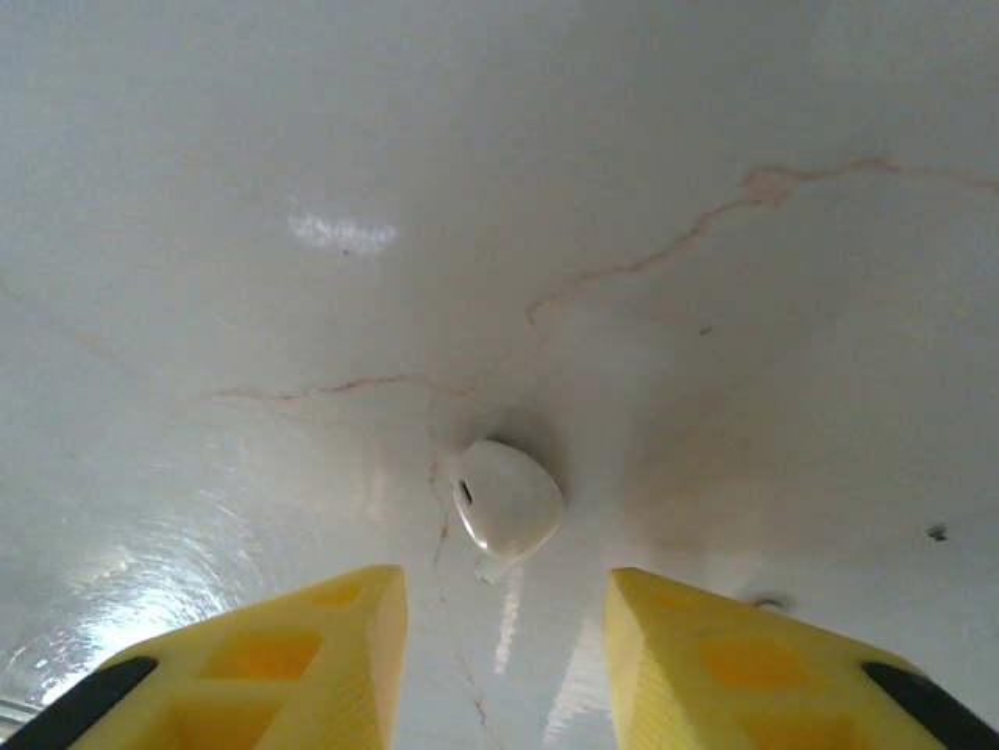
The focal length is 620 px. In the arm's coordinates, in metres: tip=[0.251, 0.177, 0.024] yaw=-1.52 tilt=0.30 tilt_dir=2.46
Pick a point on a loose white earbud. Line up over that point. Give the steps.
Loose white earbud: at (508, 497)
Where the gripper would land: (510, 573)
Offset right in the image ~ 0.000 m
Offset up in the image ~ 0.018 m
Image right, in the arm's axes = (cos(yaw), sin(yaw)) = (cos(-1.52), sin(-1.52)) = (0.051, -0.999)
Image up, in the arm's axes = (-sin(yaw), cos(yaw)) = (0.999, 0.051)
Move = offset right * image right + offset up * image up = 0.000 * (0.051, -0.999) + 0.018 * (0.999, 0.051) = (0.018, 0.001) m
Goal = tip + move = (0.251, 0.177) + (0.018, 0.001) = (0.269, 0.178) m
Distance to move = sqrt(0.018**2 + 0.001**2) = 0.018 m
Lined up to begin with (within 0.02 m)? 0.018 < 0.02, so yes
